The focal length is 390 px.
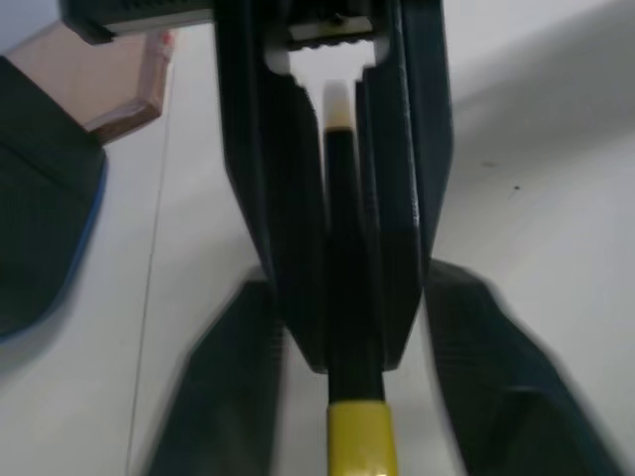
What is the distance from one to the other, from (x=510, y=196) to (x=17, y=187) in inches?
11.44

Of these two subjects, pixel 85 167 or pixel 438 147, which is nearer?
pixel 438 147

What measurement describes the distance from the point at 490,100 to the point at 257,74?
0.19 metres

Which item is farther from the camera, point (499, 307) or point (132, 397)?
point (132, 397)

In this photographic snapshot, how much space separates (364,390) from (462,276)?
0.107 ft

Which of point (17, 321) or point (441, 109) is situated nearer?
point (441, 109)

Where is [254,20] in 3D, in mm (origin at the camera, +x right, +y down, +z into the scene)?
(-11, -37, 66)

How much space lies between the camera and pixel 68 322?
26.5 cm

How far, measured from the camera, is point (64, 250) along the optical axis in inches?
10.57

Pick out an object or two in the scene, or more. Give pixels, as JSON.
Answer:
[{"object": "slim black marker", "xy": [351, 248]}]

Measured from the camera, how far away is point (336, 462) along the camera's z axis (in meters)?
0.07

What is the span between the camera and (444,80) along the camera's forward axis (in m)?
0.07

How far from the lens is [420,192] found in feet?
0.20

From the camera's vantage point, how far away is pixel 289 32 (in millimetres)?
82

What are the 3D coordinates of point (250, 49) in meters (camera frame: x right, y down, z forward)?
(-0.011, -0.032, 0.066)

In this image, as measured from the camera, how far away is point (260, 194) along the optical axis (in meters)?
0.07

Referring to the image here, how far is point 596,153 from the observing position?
17.8 cm

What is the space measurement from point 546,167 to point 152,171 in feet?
0.91
